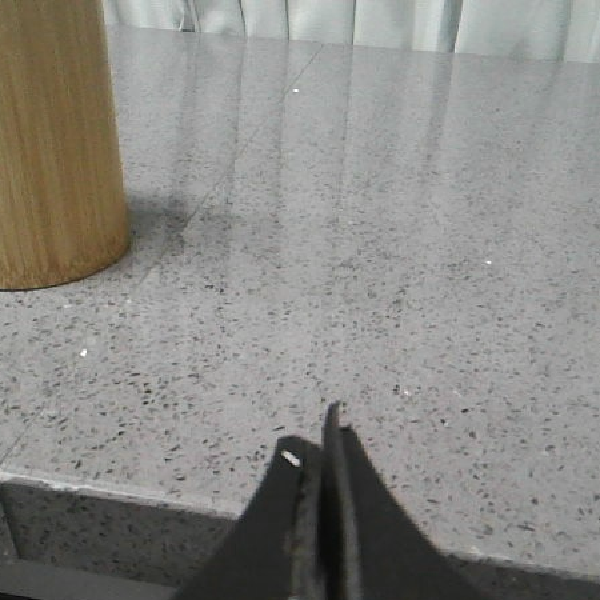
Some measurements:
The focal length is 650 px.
Find the left/right offset of the bamboo cylinder at [0, 86] relative to the tips of the gripper. A rough figure will do. Answer: Centering the tool tip on the bamboo cylinder at [0, 86] calls for a sideways translation of 4 inches to the left.
How far must you still advance to be level with the bamboo cylinder at [0, 86]? A rough figure will do. Answer: The remaining forward travel before the fingers are even with the bamboo cylinder at [0, 86] is 6 inches.
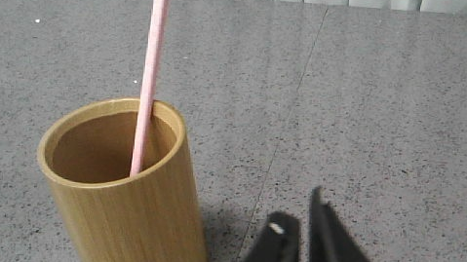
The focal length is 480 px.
Find the left/right offset of the bamboo cylinder at [135, 228] relative to the tips of the gripper. A rough figure will do. Answer: Centering the tool tip on the bamboo cylinder at [135, 228] calls for a sideways translation of 4 inches to the left.
How far must you still advance to be level with the bamboo cylinder at [135, 228]? A rough figure will do. Answer: The remaining forward travel before the fingers are even with the bamboo cylinder at [135, 228] is 5 inches.
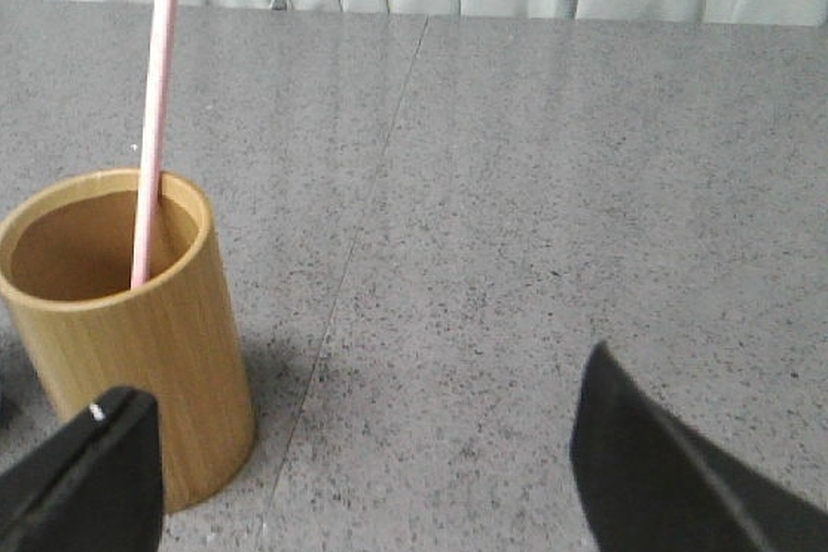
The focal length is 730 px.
Find the left/right offset of the bamboo cylinder at [162, 338] relative to the tips of the gripper. A rough figure will do. Answer: Centering the tool tip on the bamboo cylinder at [162, 338] calls for a sideways translation of 3 inches to the left.
How far must you still advance to be level with the bamboo cylinder at [162, 338]? A rough figure will do. Answer: The remaining forward travel before the fingers are even with the bamboo cylinder at [162, 338] is 5 inches.
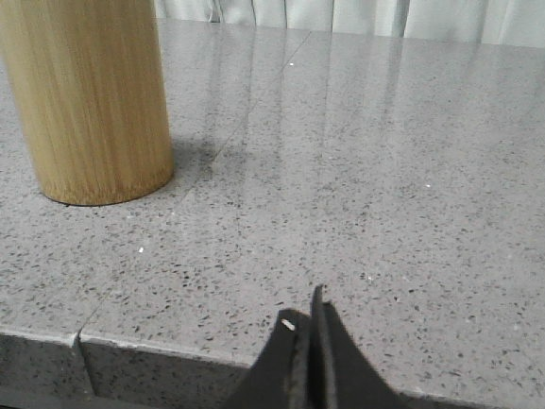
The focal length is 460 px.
Find the left/right offset of the bamboo cylinder at [82, 57] relative to the tips of the gripper. A rough figure will do. Answer: Centering the tool tip on the bamboo cylinder at [82, 57] calls for a sideways translation of 4 inches to the left.
How far must you still advance to be level with the bamboo cylinder at [82, 57]? A rough figure will do. Answer: The remaining forward travel before the fingers are even with the bamboo cylinder at [82, 57] is 6 inches.
